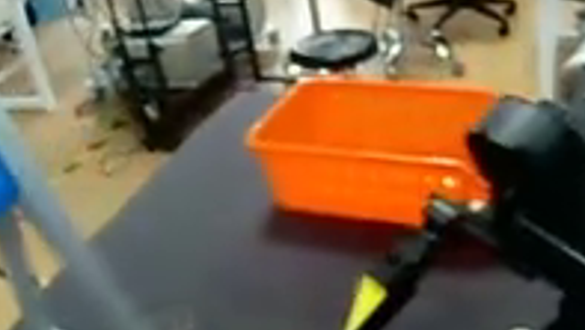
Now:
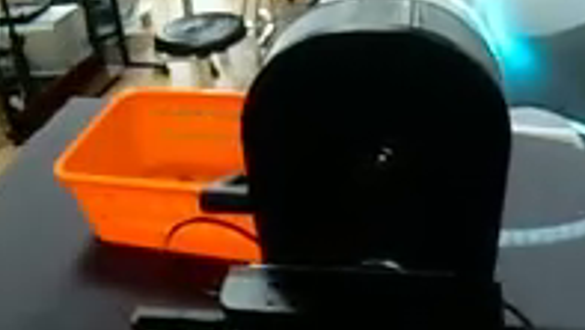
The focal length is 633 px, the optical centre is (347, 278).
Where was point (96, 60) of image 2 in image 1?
[226, 75]
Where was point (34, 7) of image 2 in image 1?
[165, 21]
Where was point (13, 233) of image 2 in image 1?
[194, 200]
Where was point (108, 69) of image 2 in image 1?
[239, 83]
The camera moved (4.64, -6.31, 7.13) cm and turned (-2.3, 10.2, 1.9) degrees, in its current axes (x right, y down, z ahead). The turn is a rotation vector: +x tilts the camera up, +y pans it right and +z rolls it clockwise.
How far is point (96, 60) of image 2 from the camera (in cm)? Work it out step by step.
Same point in image 1: (226, 75)
Lens distortion: too large to triangulate
Depth by eye ≈ 247.9 cm
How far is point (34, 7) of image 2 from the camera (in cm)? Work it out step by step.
Same point in image 1: (165, 21)
Lens distortion: too large to triangulate
Depth by eye ≈ 239.7 cm
